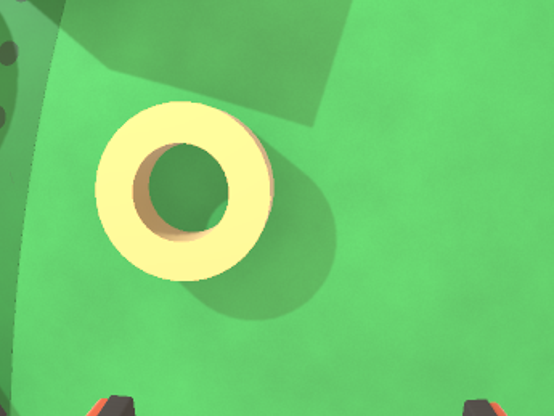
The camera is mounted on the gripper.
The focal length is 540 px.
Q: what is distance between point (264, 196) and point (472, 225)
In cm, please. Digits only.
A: 7.7
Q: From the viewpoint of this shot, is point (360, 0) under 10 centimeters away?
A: No.
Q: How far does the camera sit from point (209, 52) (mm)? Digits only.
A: 184
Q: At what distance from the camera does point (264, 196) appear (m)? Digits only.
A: 0.170
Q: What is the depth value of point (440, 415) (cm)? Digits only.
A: 19.6
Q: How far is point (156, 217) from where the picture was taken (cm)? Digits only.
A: 18.8
